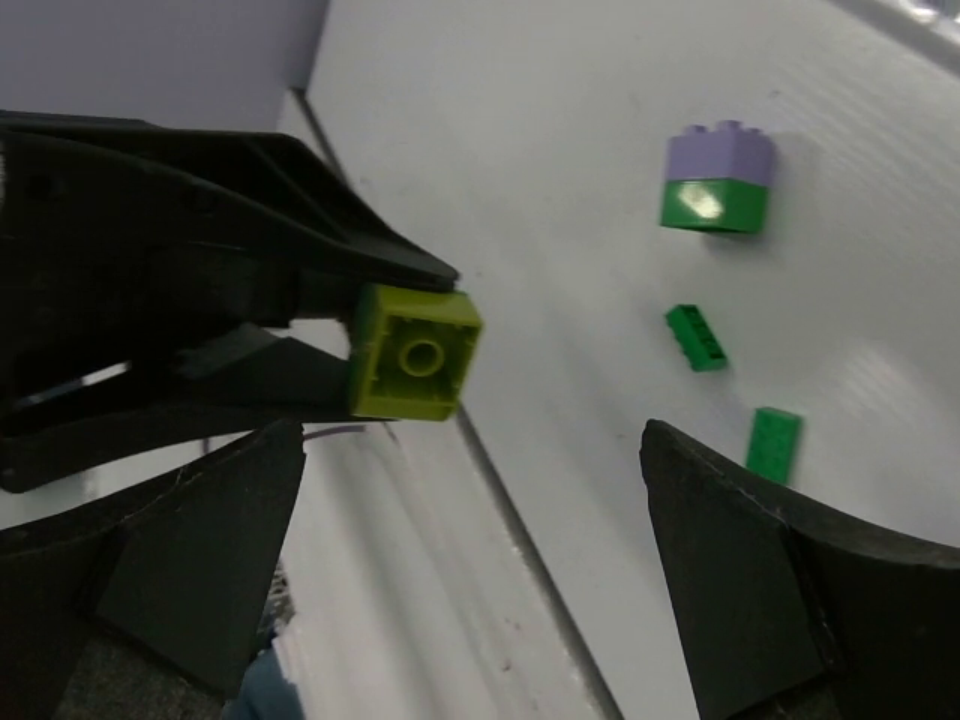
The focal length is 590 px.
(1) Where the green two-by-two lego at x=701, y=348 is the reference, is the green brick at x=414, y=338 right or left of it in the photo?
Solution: left
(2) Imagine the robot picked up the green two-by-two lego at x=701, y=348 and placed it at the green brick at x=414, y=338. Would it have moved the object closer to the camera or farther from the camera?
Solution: closer
